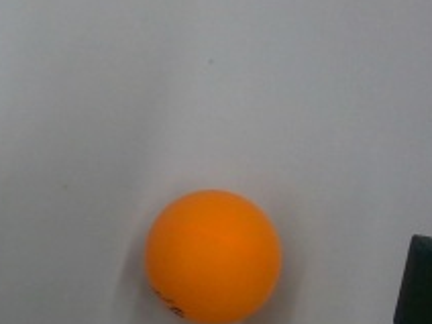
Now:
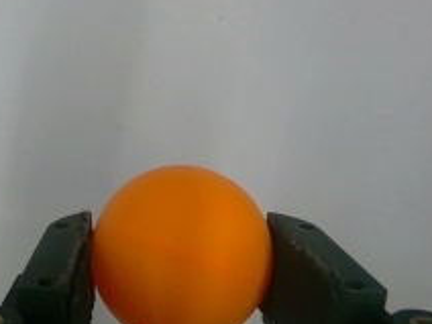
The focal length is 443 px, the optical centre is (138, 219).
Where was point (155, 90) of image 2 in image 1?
[119, 143]
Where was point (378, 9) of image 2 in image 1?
[416, 67]
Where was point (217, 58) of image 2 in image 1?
[203, 108]
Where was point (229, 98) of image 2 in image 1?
[215, 162]
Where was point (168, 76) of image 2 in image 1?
[137, 126]
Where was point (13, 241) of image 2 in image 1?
out of view
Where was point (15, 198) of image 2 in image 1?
out of view
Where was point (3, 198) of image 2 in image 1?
out of view
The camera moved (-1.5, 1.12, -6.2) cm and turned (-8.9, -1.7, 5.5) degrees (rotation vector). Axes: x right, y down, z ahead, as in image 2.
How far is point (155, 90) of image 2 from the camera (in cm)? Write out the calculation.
In image 1: (119, 143)
Lens distortion: small
Without the rotation = (119, 143) rotated by (8.9, 1.7, -5.5) degrees = (121, 72)
Parallax in x = 121 - 155 = -34 px
Pixels from centre = 121 - 138 = -17 px
Depth = (focal length × move right - pixels from centre × move ahead) / parallax = (443 × (-1.5) - (-17) × (-6.2)) / (-34) = (-664.5 - 105.4) / (-34) = -769.9 / (-34) = 22.6 cm
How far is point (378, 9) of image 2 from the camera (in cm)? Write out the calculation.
In image 1: (416, 67)
Lens distortion: small
Without the rotation = (416, 67) rotated by (8.9, 1.7, -5.5) degrees = (436, -49)
Parallax in x = 436 - 378 = 58 px
Pixels from centre = 436 - 138 = 298 px
Depth = (focal length × move right - pixels from centre × move ahead) / parallax = (443 × (-1.5) - 298 × (-6.2)) / 58 = (-664.5 - (-1847.6)) / 58 = 1183.1 / 58 = 20.4 cm
